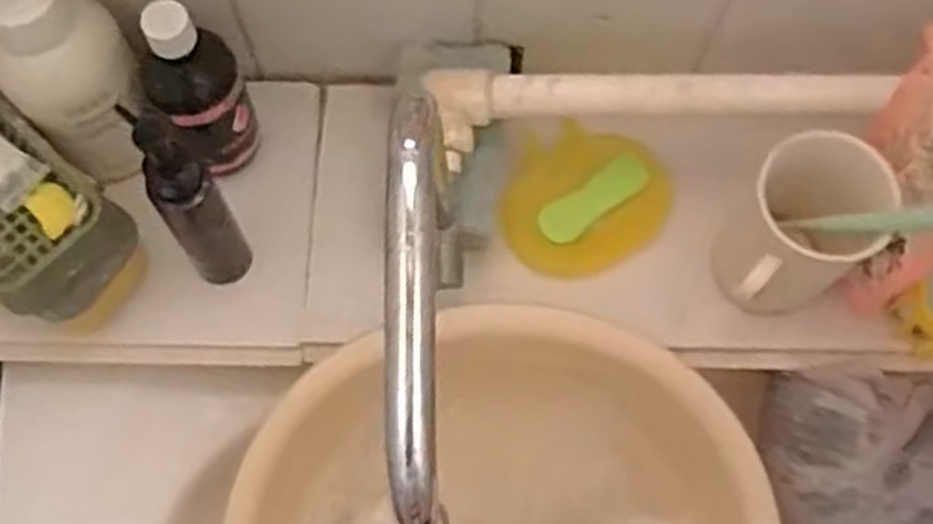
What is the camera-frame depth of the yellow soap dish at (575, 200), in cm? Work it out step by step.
Opposite edges: (499, 200), (673, 200)
Physical span across the view ≈ 11.3 cm
Apparent span = 673 - 499 = 174 px
Focal length ≈ 930 px
Distance = focal length · physical span / apparent span = 930 · 11.3 / 174 = 60.4 cm
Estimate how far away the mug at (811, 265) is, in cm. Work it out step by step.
Opposite edges: (858, 138), (751, 314)
Physical span across the view ≈ 12.2 cm
Apparent span = √((858 - 751)² + (314 - 138)²) = 206 px
Distance = focal length · physical span / apparent span = 930 · 12.2 / 206 = 55.1 cm
